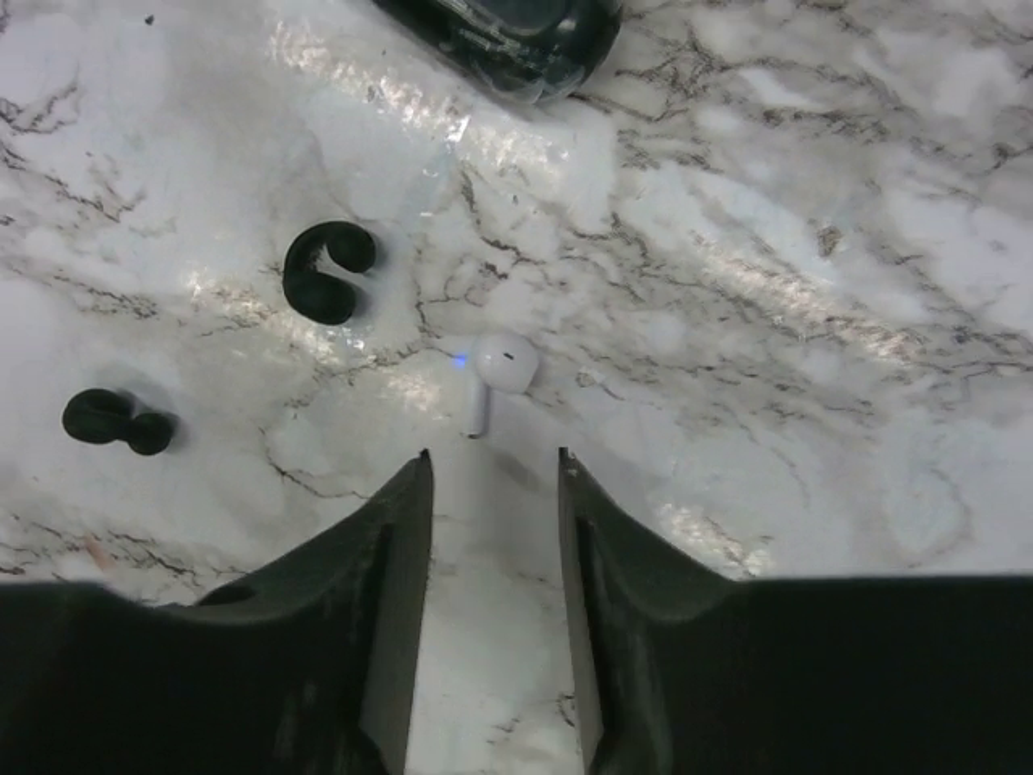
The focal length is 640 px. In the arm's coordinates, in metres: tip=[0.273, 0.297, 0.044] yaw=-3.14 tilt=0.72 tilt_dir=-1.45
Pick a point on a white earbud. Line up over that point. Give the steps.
White earbud: at (504, 359)
Where the gripper would land: (509, 446)
Offset right in the picture ≈ 0.000 m
Offset up in the picture ≈ 0.024 m
Picture right, in the arm's axes = (cos(yaw), sin(yaw)) = (cos(-3.14), sin(-3.14)) = (-1.000, -0.002)
Picture up, in the arm's axes = (-sin(yaw), cos(yaw)) = (0.002, -1.000)
Move = offset right × picture right + offset up × picture up = 0.000 × (-1.000, -0.002) + 0.024 × (0.002, -1.000) = (0.000, -0.024) m
Goal = tip + move = (0.273, 0.297) + (0.000, -0.024) = (0.273, 0.273) m
Distance to move = √(0.000² + (-0.024)²) = 0.024 m
Lined up already (within 0.02 m)? 0.024 ≥ 0.02, so no
